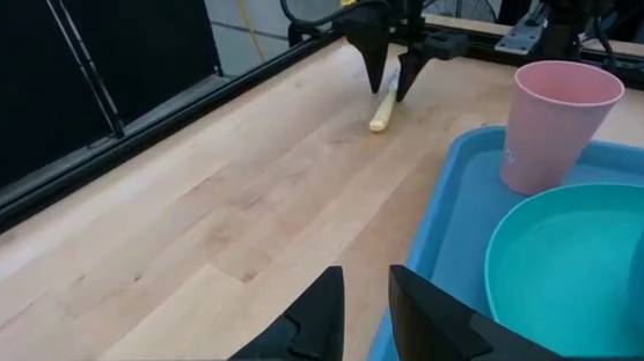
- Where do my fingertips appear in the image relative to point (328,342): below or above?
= above
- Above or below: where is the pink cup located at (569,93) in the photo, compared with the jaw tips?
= above
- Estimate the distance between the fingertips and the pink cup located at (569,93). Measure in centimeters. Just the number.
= 33.1
